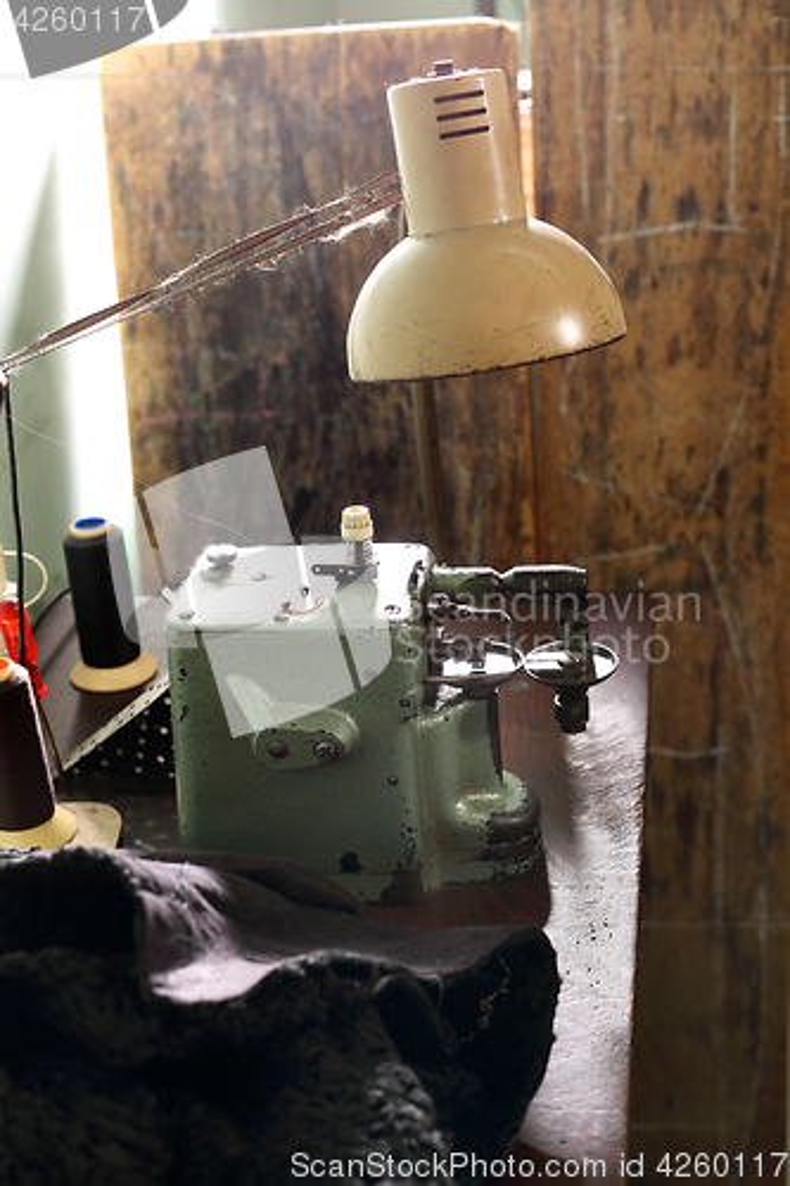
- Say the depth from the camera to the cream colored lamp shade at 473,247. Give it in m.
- Roughly 0.997 metres from the viewpoint.
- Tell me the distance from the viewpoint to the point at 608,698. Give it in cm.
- The point at 608,698 sits about 131.9 centimetres away.
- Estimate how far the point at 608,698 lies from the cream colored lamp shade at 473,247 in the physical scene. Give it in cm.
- My estimate is 44.5 centimetres.
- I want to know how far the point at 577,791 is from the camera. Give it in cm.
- Close to 121.2 centimetres.
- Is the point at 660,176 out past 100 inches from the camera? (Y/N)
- N
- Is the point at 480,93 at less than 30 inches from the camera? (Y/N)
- N
